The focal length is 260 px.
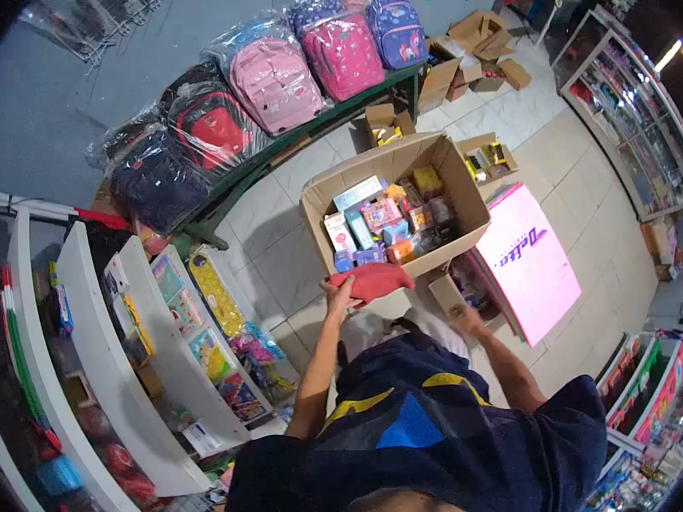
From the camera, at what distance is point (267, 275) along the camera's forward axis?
1475mm

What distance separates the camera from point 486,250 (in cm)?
92.5

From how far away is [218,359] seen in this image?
0.949m

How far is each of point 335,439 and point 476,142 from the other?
157.9cm

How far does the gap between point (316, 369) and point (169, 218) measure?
89.5 centimetres

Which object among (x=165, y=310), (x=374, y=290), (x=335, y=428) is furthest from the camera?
(x=165, y=310)

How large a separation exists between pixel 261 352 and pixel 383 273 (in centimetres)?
82.7

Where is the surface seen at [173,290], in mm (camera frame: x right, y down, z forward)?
(-751, 153, 999)

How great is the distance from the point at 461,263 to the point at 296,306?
906 mm

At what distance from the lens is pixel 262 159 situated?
1.104 meters

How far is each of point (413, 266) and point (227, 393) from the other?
3.049ft

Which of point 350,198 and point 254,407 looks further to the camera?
point 254,407

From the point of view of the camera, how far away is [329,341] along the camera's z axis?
1.727 ft

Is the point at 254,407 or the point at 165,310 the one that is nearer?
the point at 165,310

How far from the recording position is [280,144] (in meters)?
1.086

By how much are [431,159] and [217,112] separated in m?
0.833

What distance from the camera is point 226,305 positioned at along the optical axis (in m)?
1.213

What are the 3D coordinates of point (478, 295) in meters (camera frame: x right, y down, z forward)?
(0.712, 0.201, 1.220)

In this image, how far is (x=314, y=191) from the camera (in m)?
0.730

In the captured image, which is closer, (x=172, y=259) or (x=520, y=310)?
(x=520, y=310)

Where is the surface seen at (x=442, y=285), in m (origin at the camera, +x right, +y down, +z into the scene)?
(0.448, 0.130, 1.101)

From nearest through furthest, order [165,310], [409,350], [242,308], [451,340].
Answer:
1. [409,350]
2. [451,340]
3. [165,310]
4. [242,308]

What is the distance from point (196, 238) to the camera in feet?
4.328
